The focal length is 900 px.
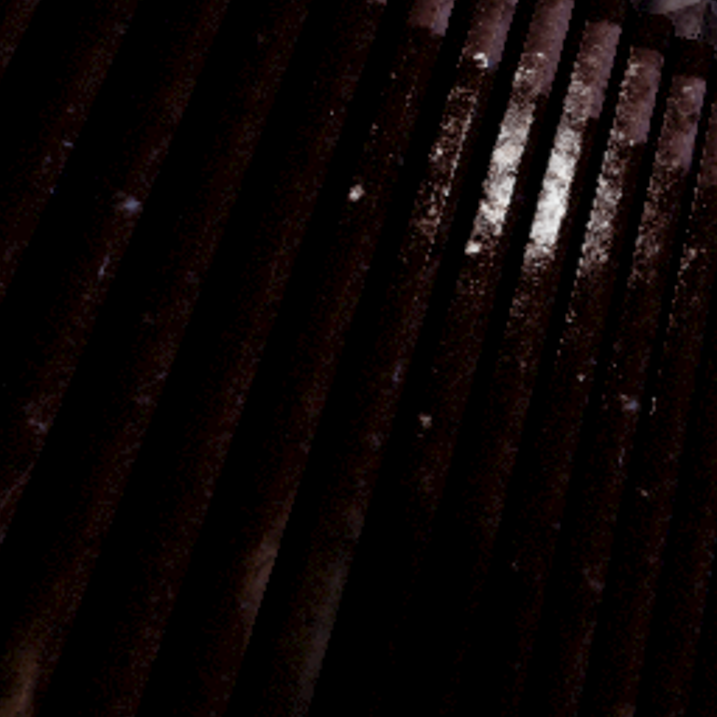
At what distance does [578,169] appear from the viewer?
6.72 metres

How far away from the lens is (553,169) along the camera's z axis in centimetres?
676

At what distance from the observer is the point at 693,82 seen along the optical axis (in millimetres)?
7249

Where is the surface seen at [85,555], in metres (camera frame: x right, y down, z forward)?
(-1.46, 0.99, 5.38)

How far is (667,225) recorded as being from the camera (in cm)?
710

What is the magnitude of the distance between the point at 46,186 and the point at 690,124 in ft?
16.8

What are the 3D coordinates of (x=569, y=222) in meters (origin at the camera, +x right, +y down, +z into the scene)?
(1.63, -1.07, 6.69)

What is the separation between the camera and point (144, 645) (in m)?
5.53

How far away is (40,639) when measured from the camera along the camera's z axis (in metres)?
5.33

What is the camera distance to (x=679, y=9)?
814 centimetres

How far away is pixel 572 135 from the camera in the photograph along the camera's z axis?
6769mm

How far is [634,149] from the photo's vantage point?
22.8 ft

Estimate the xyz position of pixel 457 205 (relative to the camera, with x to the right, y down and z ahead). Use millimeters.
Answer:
(723, -1128, 6303)
